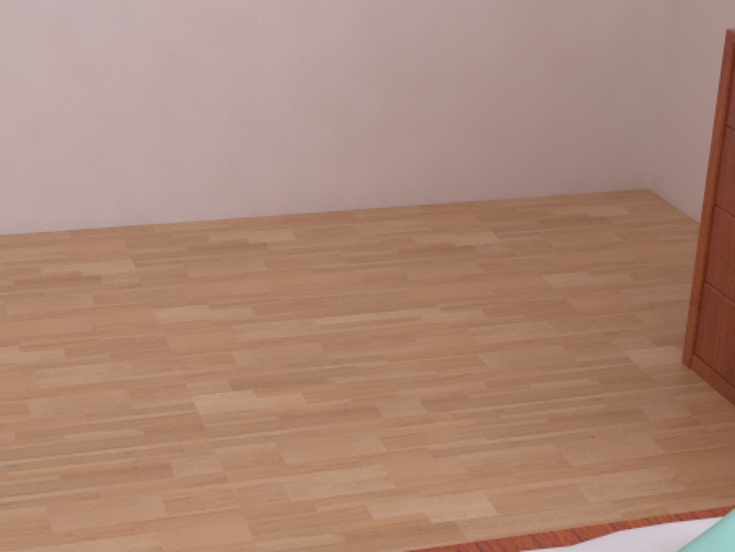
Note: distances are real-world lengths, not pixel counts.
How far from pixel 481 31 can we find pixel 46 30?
0.98 m

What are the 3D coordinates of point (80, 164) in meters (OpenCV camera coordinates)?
(-0.62, -0.24, 3.08)

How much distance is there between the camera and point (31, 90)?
2989 mm

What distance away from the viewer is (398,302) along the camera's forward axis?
9.36 feet

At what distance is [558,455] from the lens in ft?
7.64

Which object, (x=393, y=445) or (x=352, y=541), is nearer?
(x=352, y=541)

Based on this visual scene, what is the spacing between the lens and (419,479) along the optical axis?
2237 millimetres

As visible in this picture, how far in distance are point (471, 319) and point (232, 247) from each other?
585 mm

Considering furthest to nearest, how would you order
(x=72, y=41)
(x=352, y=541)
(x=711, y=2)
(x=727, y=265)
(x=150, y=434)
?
(x=711, y=2)
(x=72, y=41)
(x=727, y=265)
(x=150, y=434)
(x=352, y=541)

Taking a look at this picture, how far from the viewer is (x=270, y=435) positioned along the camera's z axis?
2339 mm

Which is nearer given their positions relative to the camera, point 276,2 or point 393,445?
point 393,445

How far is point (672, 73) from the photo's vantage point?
340 cm

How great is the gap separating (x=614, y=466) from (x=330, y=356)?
0.58 m

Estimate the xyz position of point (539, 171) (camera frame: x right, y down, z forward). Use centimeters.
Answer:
(41, -25, 345)

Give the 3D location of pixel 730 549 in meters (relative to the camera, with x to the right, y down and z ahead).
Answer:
(0.33, 0.25, 1.33)

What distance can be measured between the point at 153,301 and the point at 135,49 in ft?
1.90

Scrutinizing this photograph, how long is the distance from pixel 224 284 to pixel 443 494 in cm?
86

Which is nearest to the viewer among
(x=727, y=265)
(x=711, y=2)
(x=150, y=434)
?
(x=150, y=434)

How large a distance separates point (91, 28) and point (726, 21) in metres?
1.38

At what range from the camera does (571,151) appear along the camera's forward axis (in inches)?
136

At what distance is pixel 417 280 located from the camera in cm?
296

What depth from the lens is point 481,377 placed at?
257 centimetres
